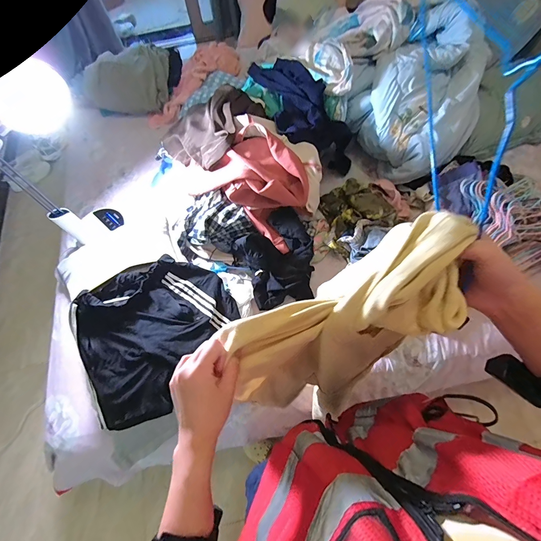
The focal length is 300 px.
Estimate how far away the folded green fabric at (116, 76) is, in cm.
139.8
